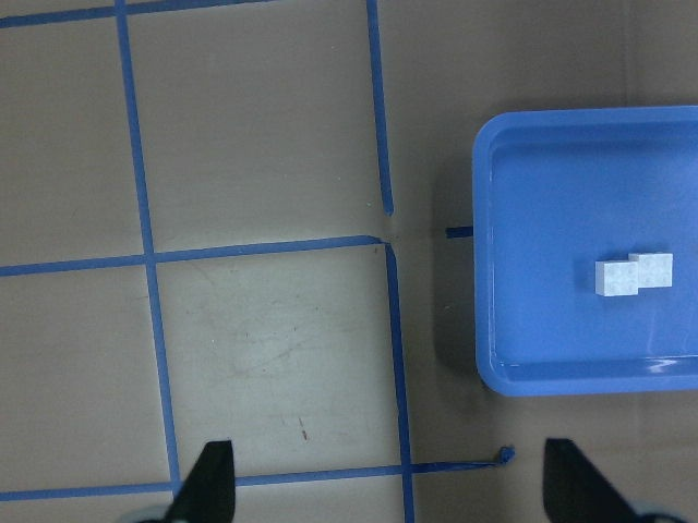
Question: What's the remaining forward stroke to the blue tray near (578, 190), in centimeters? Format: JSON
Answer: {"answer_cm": 34.4}

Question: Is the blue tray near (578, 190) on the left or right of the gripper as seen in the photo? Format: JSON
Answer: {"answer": "right"}

